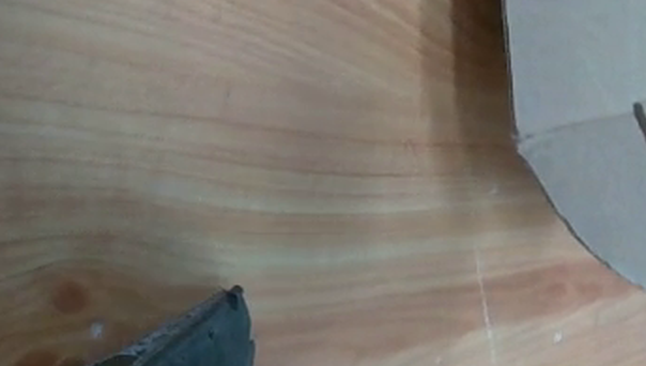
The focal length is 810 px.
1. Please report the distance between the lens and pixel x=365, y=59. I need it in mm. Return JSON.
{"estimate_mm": 173}
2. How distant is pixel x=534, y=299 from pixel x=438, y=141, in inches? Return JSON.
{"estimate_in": 2.4}
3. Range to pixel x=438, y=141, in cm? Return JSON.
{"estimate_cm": 19.1}
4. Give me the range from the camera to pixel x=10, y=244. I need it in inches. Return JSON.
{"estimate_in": 5.2}
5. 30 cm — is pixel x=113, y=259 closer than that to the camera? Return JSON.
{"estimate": true}
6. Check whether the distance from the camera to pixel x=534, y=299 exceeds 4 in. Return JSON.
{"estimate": true}
